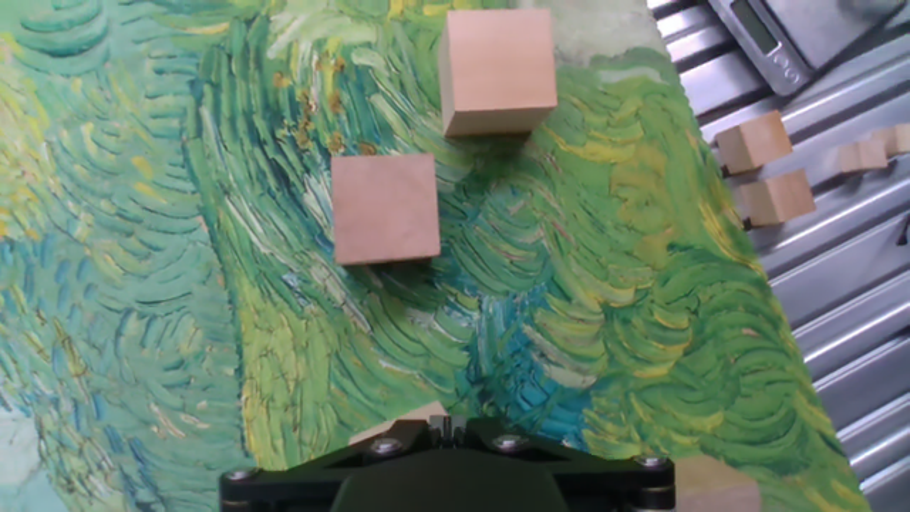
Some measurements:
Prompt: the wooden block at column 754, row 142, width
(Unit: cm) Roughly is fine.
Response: 3 centimeters

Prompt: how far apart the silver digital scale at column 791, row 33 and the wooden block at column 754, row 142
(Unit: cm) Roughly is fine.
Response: 9 centimeters

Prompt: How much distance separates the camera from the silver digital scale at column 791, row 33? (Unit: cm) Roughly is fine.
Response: 44 centimeters

